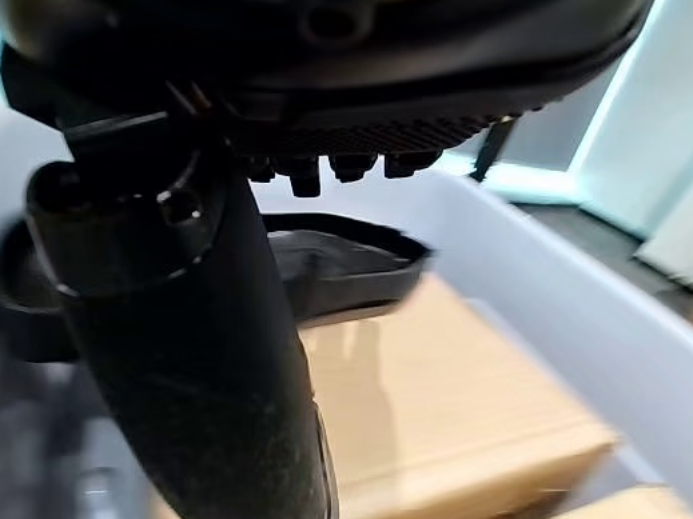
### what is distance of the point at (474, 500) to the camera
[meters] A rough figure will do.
about 0.19 meters

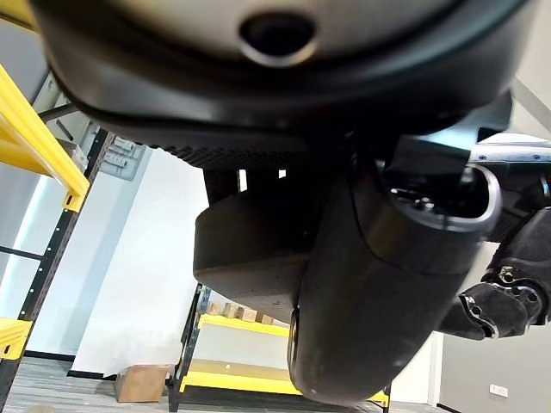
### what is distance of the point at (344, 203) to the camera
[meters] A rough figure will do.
about 0.07 meters

